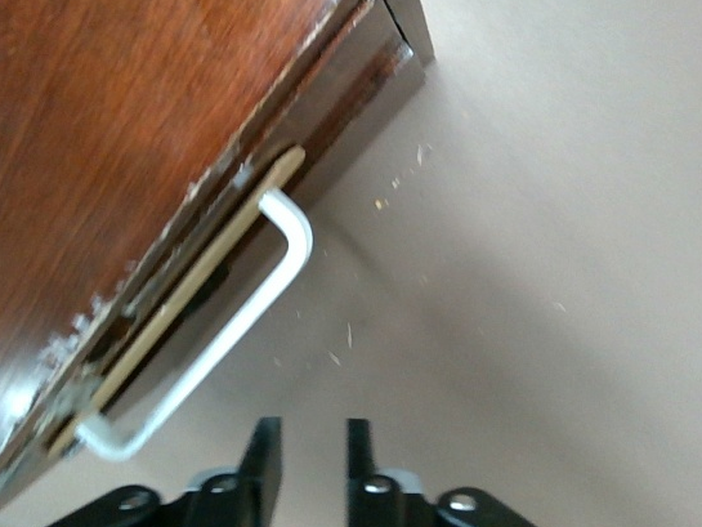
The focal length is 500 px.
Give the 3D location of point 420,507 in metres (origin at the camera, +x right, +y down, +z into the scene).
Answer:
(0.016, 0.057, 0.117)

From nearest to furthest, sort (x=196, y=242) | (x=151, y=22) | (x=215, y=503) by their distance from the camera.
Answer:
(x=215, y=503) < (x=151, y=22) < (x=196, y=242)

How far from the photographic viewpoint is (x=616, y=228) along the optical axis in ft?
1.059

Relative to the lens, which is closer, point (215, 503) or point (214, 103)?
point (215, 503)

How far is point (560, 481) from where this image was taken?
1.219 feet

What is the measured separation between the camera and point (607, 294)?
333 mm

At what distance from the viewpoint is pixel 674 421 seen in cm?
34.4

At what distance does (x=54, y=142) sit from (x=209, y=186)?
0.051 meters

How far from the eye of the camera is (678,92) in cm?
29.8

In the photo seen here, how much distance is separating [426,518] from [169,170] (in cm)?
11.7

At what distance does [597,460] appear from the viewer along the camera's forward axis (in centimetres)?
36.2

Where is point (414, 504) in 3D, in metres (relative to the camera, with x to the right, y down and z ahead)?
(0.015, 0.058, 0.119)

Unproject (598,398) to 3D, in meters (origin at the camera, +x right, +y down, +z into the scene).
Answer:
(0.173, 0.095, 0.351)

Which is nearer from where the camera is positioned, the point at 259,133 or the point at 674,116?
the point at 259,133

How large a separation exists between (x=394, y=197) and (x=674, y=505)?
0.296 m

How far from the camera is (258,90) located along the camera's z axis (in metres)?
0.137

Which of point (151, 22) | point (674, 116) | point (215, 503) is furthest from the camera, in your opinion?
point (674, 116)

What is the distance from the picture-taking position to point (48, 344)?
174 mm

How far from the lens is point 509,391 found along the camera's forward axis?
0.364 meters

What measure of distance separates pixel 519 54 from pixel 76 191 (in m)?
0.268

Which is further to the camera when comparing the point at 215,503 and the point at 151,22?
the point at 151,22

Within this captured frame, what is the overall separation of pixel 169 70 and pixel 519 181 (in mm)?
248

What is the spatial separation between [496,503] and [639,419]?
29.7cm
